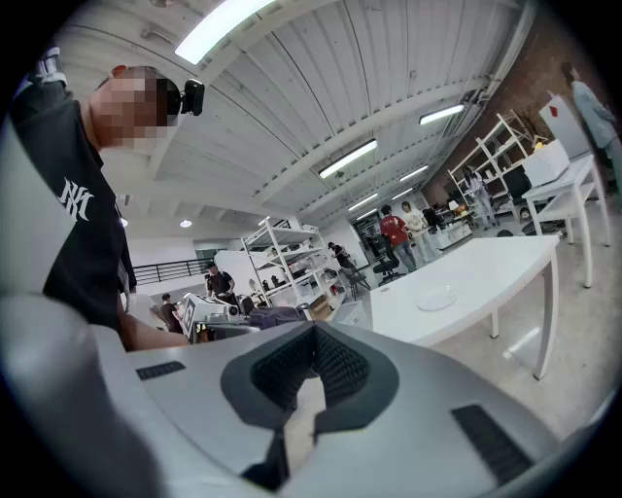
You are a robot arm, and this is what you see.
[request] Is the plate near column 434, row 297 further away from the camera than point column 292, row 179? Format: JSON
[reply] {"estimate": false}
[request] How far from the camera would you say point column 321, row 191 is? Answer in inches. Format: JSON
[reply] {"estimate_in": 164.1}
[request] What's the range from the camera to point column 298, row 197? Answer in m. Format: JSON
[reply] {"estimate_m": 3.986}
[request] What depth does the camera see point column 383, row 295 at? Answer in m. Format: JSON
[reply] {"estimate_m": 0.789}
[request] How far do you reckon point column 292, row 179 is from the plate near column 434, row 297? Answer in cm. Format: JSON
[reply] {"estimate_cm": 286.1}
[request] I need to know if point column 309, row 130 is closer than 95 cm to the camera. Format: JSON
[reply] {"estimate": false}
